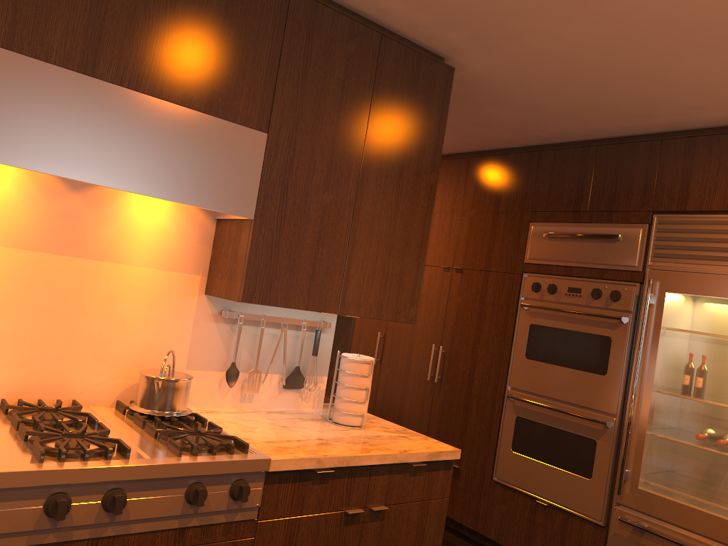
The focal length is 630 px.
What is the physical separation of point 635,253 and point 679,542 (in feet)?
4.72

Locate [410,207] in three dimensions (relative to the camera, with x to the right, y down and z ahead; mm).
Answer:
(204, -285, 2763)

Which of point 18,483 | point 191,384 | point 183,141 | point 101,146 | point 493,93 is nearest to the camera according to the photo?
point 18,483

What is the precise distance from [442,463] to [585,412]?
1.35 m

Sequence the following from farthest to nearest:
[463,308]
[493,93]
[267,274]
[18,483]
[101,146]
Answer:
[463,308], [493,93], [267,274], [101,146], [18,483]

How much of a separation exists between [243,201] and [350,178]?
0.49m

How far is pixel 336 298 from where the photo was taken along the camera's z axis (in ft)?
8.36

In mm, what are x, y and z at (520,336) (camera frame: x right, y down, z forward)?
(967, 394, 3906)

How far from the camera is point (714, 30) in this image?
224 cm

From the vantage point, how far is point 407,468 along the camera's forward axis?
239 cm

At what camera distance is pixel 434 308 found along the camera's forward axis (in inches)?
178

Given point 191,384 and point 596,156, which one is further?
point 596,156

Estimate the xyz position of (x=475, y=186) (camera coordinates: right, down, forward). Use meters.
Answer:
(0.77, -0.60, 4.38)

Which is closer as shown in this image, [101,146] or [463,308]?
[101,146]

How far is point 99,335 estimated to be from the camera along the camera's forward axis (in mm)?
2276

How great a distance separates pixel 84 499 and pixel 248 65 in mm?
1484

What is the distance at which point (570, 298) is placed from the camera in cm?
367

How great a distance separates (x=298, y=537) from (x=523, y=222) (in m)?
2.58

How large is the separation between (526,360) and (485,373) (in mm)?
336

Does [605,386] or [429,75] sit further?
[605,386]

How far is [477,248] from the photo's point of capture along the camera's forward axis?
14.1 feet

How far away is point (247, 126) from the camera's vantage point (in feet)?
7.37

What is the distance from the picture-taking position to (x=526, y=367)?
3.84m
